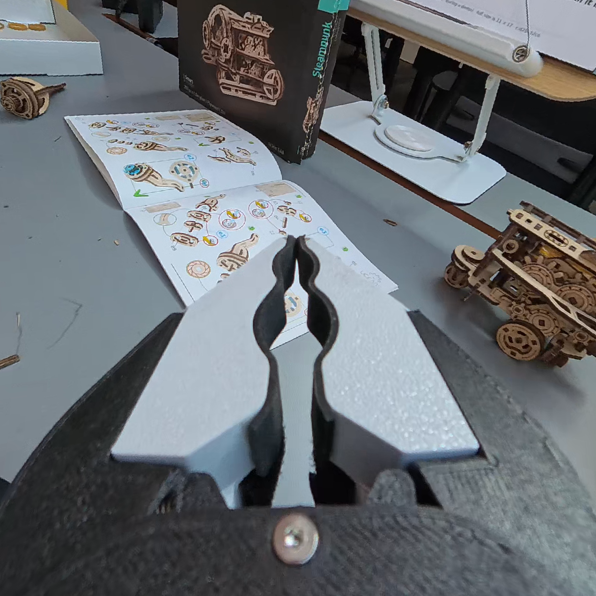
### Which of the surface at (575, 334) or the surface at (386, 431) is the shorter distance from the camera?
The surface at (386, 431) is nearer.

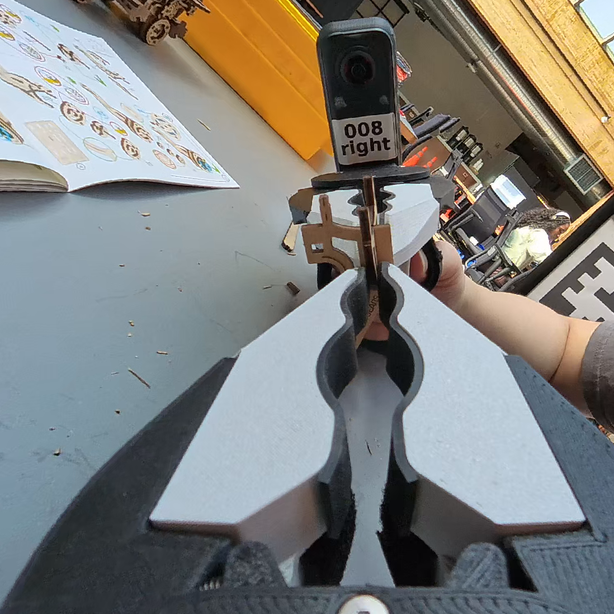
### Which of the surface at (251, 227) or the surface at (98, 185) is the shorter distance from the camera?
The surface at (98, 185) is nearer.

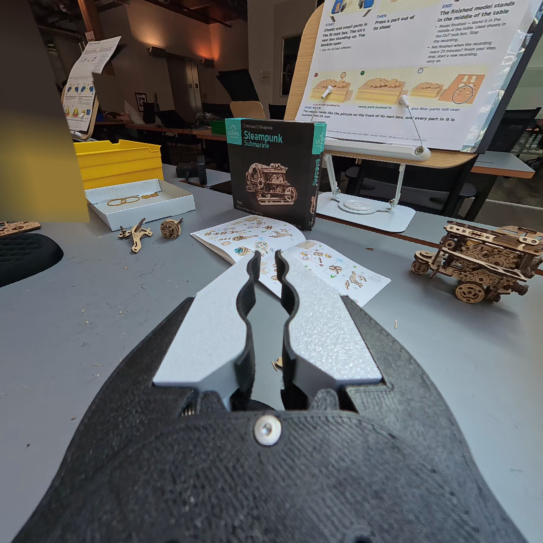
### Which of the surface at (54, 510) or the surface at (510, 39) is the shorter distance from the camera?
The surface at (54, 510) is nearer.

